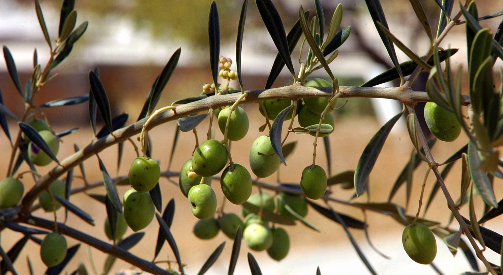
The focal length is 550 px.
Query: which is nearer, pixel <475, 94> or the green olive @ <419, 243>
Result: pixel <475, 94>
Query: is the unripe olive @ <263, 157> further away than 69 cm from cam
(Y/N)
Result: N
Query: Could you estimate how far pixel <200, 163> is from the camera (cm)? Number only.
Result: 29.2
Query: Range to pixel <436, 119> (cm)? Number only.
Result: 28.7
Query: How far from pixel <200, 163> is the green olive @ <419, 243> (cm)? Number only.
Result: 12.3
